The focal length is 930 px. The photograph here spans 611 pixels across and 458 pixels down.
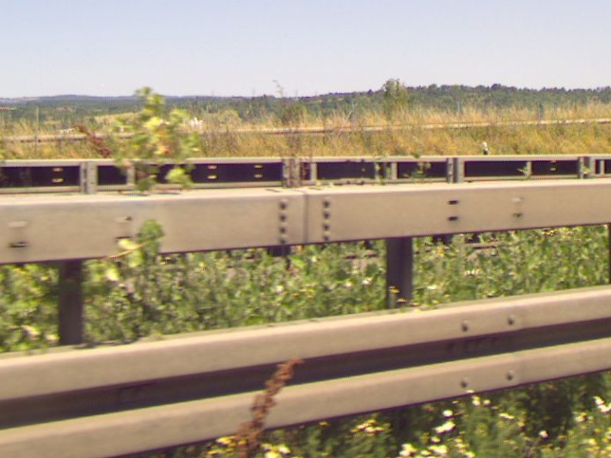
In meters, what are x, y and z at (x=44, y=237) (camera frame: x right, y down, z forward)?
(-0.79, 0.02, 2.82)

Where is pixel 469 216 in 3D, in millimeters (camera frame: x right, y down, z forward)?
(637, -52, 3698)

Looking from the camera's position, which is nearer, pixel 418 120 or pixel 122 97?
pixel 122 97

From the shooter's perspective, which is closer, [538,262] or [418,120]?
[538,262]

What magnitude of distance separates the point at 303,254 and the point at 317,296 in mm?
804

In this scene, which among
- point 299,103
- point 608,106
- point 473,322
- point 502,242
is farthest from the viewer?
point 608,106

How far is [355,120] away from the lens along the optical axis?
31.7 m

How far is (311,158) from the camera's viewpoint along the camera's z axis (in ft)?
96.4

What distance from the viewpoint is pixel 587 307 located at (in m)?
3.77

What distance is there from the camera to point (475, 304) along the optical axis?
11.4 feet

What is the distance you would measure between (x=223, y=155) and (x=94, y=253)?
9.67ft

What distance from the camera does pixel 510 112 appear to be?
36.1 metres

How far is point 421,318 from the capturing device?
3.32 metres

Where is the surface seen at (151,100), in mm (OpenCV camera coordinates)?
(-494, -394, 2954)

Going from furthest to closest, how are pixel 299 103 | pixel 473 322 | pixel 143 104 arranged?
pixel 299 103
pixel 473 322
pixel 143 104

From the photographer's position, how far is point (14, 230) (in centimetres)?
276

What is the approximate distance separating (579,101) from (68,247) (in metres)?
37.7

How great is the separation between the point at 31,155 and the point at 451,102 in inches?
1184

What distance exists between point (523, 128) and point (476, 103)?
2.12m

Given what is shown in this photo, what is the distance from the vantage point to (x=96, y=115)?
2.91 metres

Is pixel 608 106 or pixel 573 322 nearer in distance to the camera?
pixel 573 322

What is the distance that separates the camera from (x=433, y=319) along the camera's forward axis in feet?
10.9

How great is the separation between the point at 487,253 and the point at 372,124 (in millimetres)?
26999
